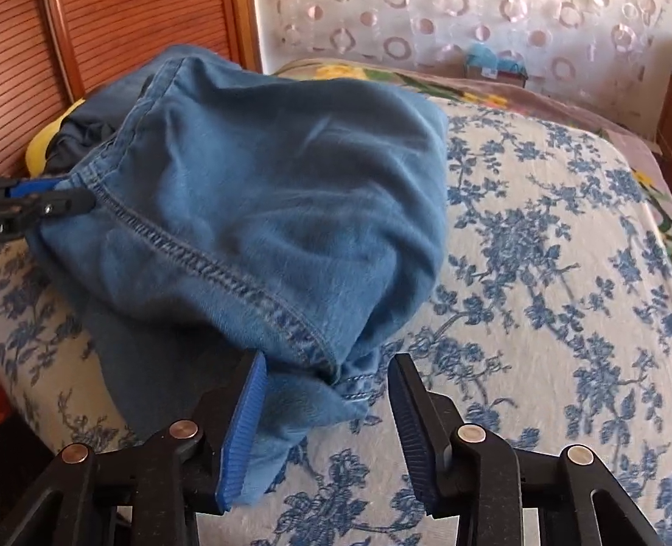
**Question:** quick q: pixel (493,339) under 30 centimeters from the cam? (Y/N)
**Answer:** Y.

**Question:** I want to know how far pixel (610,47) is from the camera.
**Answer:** 125.8 centimeters.

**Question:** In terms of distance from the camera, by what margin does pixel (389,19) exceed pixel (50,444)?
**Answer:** 154.4 centimeters.

